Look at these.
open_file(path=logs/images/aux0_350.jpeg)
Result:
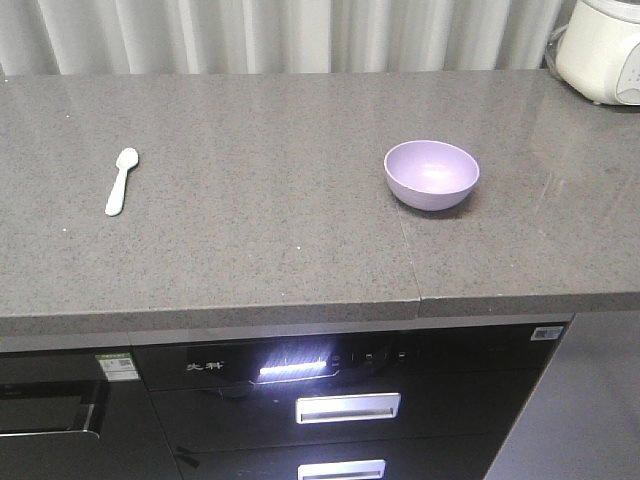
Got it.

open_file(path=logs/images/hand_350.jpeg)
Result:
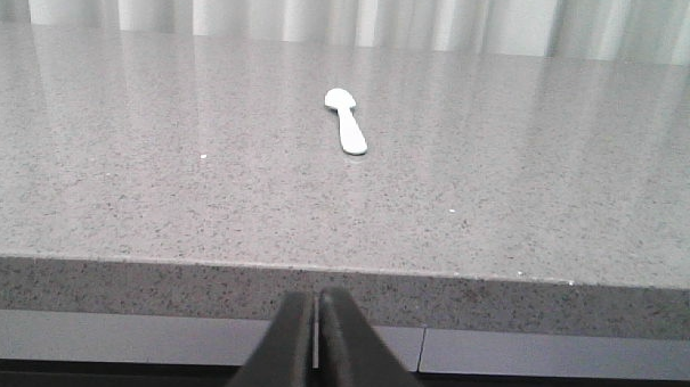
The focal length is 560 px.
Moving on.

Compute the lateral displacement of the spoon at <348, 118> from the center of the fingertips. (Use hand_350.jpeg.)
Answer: Estimate: 4.5 centimeters right.
